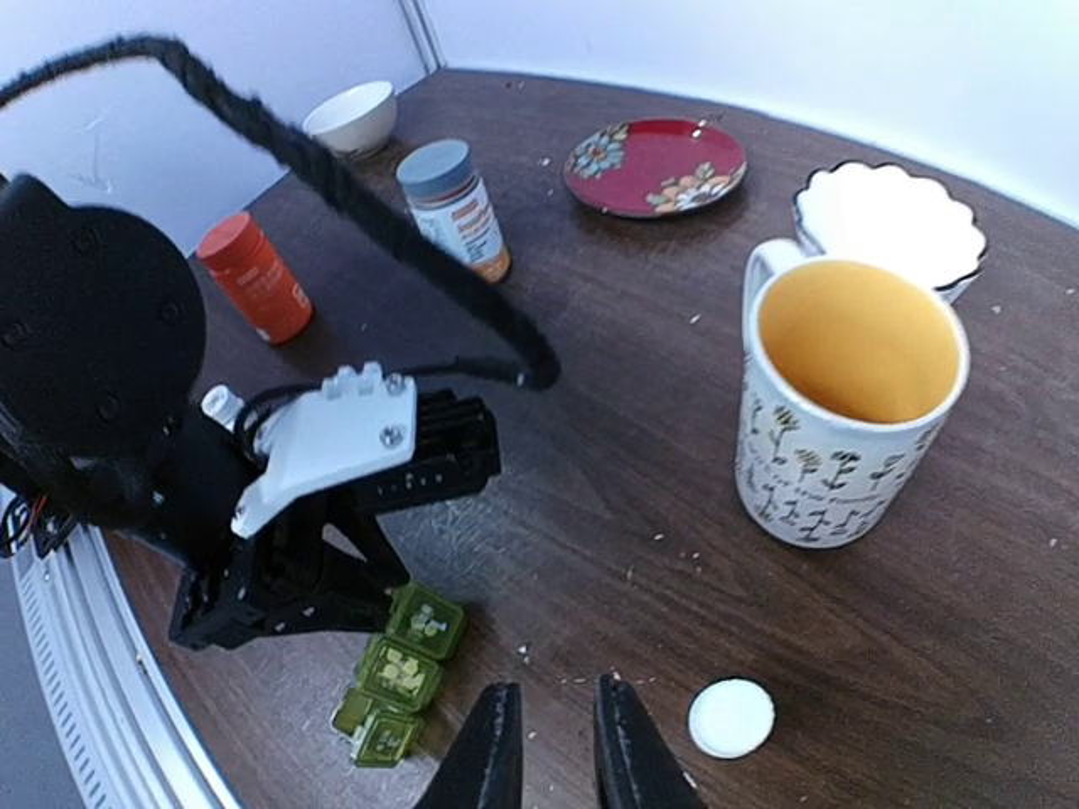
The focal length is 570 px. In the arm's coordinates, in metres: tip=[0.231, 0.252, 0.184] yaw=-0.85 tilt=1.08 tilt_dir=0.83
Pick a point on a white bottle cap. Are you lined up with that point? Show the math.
White bottle cap: at (732, 715)
Spot straight below the gripper: (638, 746)
Offset right in the picture: about 0.039 m
Offset up in the picture: about 0.005 m
Picture right, in the arm's axes = (cos(yaw), sin(yaw)) = (cos(-0.85), sin(-0.85)) = (0.660, -0.751)
Picture up, in the arm's axes = (-sin(yaw), cos(yaw)) = (0.751, 0.660)
Move = offset right * picture right + offset up * picture up = 0.039 * (0.660, -0.751) + 0.005 * (0.751, 0.660) = (0.029, -0.026) m
New position = tip + move = (0.231, 0.252) + (0.029, -0.026) = (0.260, 0.226) m
Length of the move = sqrt(0.029^2 + (-0.026)^2) = 0.039 m
Lined up (within 0.02 m)? 0.039 >= 0.02, so no
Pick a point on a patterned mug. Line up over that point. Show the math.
Patterned mug: at (855, 371)
Spot straight below the gripper: (638, 746)
Offset right in the picture: about 0.122 m
Offset up in the picture: about 0.145 m
Picture right, in the arm's axes = (cos(yaw), sin(yaw)) = (cos(-0.85), sin(-0.85)) = (0.660, -0.751)
Picture up, in the arm's axes = (-sin(yaw), cos(yaw)) = (0.751, 0.660)
Move = offset right * picture right + offset up * picture up = 0.122 * (0.660, -0.751) + 0.145 * (0.751, 0.660) = (0.189, 0.004) m
New position = tip + move = (0.231, 0.252) + (0.189, 0.004) = (0.420, 0.256) m
Length of the move = sqrt(0.189^2 + 0.004^2) = 0.189 m
Lined up already (within 0.02 m)? 0.189 >= 0.02, so no
